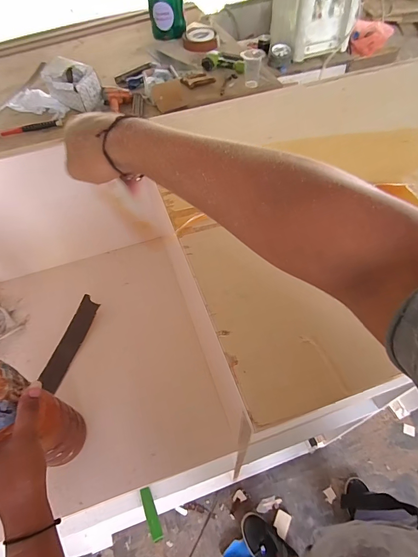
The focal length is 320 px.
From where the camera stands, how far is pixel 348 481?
121.9 centimetres

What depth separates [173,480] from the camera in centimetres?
72.0

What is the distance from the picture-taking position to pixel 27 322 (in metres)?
0.658

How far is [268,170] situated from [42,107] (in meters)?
1.489

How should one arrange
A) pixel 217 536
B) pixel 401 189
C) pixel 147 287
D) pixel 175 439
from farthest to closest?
pixel 217 536
pixel 147 287
pixel 175 439
pixel 401 189

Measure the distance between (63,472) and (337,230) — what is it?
1.757 ft

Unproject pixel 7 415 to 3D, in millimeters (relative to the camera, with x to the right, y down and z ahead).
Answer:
(-212, 144, 326)

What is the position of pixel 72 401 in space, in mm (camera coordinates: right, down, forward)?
(-239, 217, 546)

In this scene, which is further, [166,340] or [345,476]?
[345,476]

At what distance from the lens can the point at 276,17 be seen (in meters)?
1.743

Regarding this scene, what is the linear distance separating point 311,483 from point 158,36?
7.667 ft

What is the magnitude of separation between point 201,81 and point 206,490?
1.686 meters

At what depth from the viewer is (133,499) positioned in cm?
68.6

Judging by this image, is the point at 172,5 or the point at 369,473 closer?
the point at 369,473

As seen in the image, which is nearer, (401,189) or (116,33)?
(401,189)

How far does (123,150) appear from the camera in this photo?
0.855 feet

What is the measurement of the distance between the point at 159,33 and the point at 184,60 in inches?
10.47

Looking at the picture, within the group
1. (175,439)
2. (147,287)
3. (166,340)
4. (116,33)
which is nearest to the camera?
(175,439)

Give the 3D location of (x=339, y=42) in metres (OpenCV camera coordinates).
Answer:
(0.673, -1.218, 1.675)

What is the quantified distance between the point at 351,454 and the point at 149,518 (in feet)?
3.115

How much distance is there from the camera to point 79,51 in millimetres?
1729

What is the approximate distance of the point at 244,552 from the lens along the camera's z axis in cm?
109.9

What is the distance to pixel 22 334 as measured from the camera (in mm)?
642
